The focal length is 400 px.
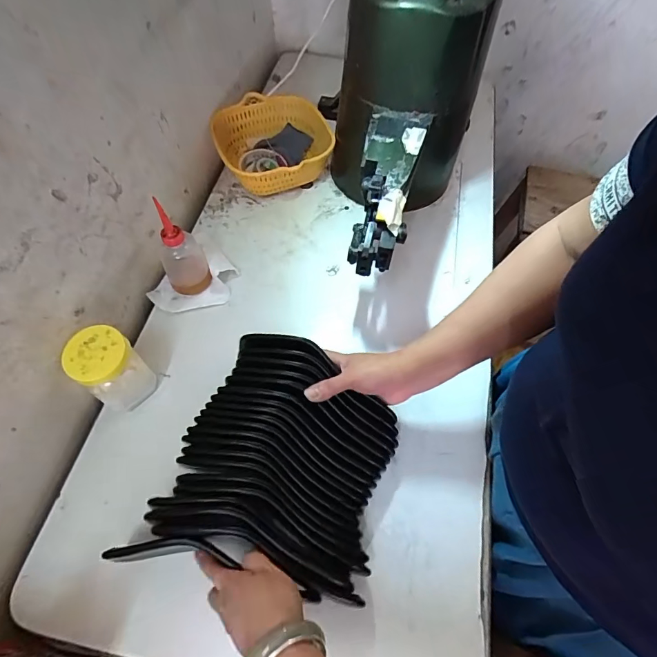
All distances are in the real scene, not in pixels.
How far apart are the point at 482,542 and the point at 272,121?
2.651 ft

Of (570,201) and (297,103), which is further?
(570,201)

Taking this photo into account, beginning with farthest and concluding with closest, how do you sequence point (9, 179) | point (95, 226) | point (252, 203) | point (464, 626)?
point (252, 203) > point (95, 226) > point (464, 626) > point (9, 179)

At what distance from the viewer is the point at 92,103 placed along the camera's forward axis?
45.2 centimetres

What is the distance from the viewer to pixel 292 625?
33.2cm

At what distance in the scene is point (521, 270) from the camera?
416 mm

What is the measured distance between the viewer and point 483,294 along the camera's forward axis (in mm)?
442

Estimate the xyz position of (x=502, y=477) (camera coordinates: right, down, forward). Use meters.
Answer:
(0.193, 0.166, 0.449)

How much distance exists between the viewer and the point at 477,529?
48.6 cm

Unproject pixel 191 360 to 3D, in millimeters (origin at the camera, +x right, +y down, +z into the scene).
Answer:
(-203, 47, 599)

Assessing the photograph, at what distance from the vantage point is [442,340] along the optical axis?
448 mm

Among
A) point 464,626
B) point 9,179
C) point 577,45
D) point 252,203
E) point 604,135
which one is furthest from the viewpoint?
point 604,135

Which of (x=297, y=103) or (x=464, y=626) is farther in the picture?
(x=297, y=103)

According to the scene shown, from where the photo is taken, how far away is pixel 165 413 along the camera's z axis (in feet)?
1.858

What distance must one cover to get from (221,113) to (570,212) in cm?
63.6

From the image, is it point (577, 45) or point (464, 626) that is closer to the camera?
point (464, 626)

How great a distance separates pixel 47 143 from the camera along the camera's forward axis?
0.408 meters

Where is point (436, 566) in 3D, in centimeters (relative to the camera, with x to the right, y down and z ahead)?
(12.6, 27.8, 47.4)

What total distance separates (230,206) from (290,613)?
0.635 m

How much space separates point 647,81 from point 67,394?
1356mm

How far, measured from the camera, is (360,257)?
0.516 m

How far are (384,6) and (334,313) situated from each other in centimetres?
40.9

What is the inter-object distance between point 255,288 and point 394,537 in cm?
41.0
